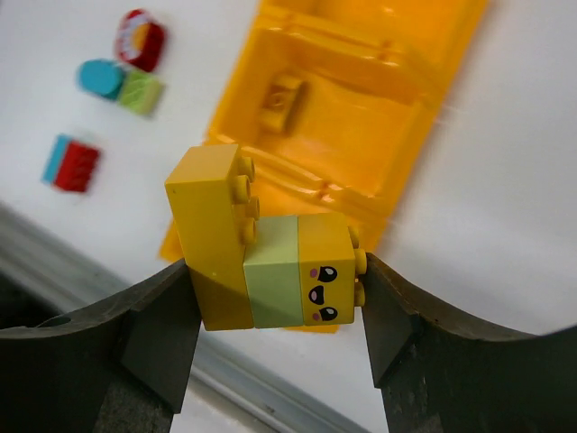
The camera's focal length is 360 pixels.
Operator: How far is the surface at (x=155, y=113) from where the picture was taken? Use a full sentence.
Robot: By my estimate, the surface at (x=155, y=113) is 430 millimetres from the camera.
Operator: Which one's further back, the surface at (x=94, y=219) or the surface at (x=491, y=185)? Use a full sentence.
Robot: Comparing how far the surface at (x=94, y=219) and the surface at (x=491, y=185) are from the camera, the farther is the surface at (x=94, y=219).
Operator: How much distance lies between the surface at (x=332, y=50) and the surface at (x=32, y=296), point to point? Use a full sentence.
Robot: The distance from the surface at (x=332, y=50) to the surface at (x=32, y=296) is 497 millimetres.
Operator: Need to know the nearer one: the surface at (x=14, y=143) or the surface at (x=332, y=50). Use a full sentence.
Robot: The surface at (x=14, y=143) and the surface at (x=332, y=50) differ in depth, and the closer of them is the surface at (x=332, y=50).
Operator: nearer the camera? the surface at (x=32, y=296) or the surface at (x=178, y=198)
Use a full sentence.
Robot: Of the surface at (x=32, y=296) and the surface at (x=178, y=198), the shallower in depth is the surface at (x=178, y=198).
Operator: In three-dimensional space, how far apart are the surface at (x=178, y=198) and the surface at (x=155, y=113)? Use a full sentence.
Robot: The distance separating the surface at (x=178, y=198) and the surface at (x=155, y=113) is roughly 370 millimetres.
